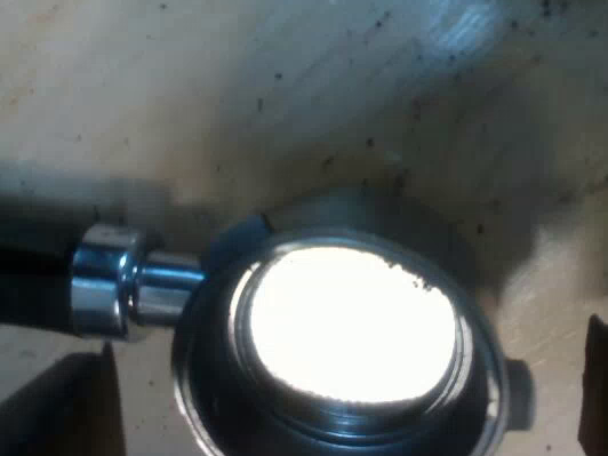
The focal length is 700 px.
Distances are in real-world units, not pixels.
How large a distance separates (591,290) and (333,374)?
0.057 metres

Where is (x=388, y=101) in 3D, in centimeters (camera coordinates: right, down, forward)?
(1.7, -2.5, 13.9)

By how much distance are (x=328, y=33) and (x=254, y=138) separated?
0.090 ft

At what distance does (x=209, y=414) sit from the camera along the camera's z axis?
13.3 cm

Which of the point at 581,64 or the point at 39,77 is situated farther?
the point at 39,77

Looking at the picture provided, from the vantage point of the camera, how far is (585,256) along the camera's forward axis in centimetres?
13.9

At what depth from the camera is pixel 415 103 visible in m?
0.137

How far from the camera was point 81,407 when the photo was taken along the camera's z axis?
91 mm

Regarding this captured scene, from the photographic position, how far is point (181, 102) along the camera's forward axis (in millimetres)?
152

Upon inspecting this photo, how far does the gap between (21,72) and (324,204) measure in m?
0.075

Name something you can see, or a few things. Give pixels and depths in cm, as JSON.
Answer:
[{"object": "holder", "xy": [329, 450], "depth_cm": 13.9}]

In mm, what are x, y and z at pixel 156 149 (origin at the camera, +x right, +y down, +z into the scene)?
(-33, -17, 158)

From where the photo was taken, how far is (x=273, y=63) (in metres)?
0.143

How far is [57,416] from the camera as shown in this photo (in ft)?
0.278

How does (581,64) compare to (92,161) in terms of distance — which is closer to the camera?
(581,64)

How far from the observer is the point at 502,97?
132 millimetres
